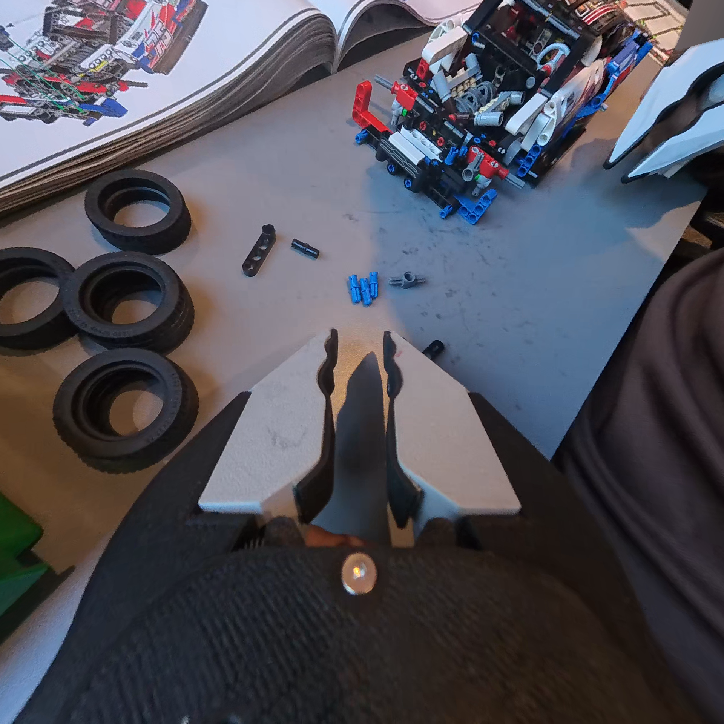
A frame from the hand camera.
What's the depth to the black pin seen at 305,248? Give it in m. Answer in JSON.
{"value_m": 0.174}

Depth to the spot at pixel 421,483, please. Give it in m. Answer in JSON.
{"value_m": 0.068}

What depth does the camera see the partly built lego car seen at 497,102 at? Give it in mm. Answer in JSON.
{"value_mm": 206}

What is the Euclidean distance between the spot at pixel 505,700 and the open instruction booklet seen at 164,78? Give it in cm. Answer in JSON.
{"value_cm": 27.5}

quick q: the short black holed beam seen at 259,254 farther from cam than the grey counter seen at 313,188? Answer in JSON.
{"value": false}

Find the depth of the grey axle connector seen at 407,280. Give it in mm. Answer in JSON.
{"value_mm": 186}

